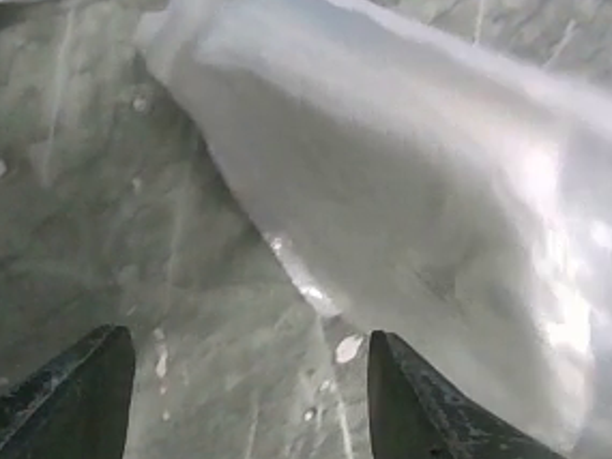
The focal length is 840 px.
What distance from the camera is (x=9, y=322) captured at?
148mm

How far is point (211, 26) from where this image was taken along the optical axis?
6.19 inches

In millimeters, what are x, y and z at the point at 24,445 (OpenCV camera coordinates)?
(-31, 24, 91)

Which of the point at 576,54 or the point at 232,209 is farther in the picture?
the point at 576,54

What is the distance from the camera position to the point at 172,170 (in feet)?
0.534

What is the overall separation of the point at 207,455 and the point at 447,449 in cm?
10.2

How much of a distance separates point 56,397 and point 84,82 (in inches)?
2.49

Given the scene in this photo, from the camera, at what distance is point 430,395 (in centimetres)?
11.0

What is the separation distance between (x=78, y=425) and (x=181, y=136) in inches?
2.69

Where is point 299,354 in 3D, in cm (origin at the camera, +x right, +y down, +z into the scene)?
(-0.2, 2.9, 19.4)

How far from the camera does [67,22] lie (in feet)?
0.472

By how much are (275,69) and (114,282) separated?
5.0 cm

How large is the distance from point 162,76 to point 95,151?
0.73 inches

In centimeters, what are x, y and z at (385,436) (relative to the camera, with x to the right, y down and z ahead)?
(1.2, 3.1, 12.5)

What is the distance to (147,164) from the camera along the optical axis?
15.9 cm

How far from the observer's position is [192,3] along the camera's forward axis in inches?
5.87

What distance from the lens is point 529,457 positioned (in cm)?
9.0

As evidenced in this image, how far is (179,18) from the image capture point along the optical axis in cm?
14.9

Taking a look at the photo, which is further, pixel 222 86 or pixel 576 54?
pixel 576 54

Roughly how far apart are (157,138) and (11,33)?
3.3 centimetres
